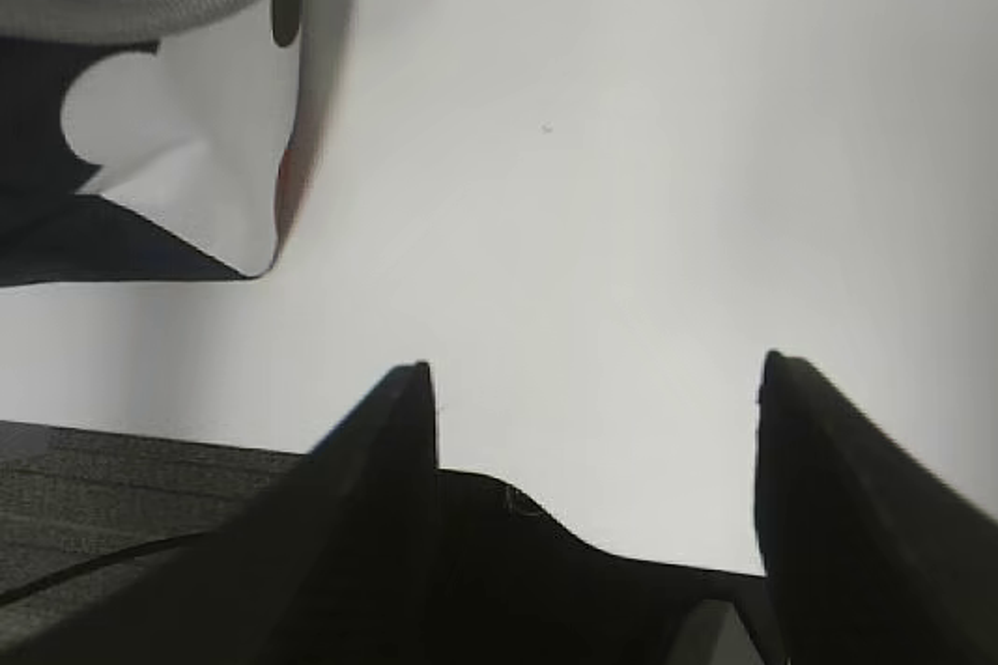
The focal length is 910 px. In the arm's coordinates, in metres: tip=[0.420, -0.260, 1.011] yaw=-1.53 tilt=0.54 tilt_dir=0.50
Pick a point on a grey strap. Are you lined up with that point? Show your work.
Grey strap: pixel (142, 12)
Spot straight below the gripper: (736, 334)
Gap right in the image: about -0.151 m
Gap up in the image: about 0.095 m
Image right, in the arm's axes = (cos(yaw), sin(yaw)) = (cos(-1.53), sin(-1.53)) = (0.041, -0.999)
Image up, in the arm's axes = (-sin(yaw), cos(yaw)) = (0.999, 0.041)
Move = gap right * image right + gap up * image up = -0.151 * (0.041, -0.999) + 0.095 * (0.999, 0.041) = (0.089, 0.155) m
Target = tip + move = (0.420, -0.260) + (0.089, 0.155) = (0.509, -0.105) m
Length of the move = sqrt(0.089^2 + 0.155^2) = 0.179 m
Lined up (within 0.02 m)? 0.179 >= 0.02, so no
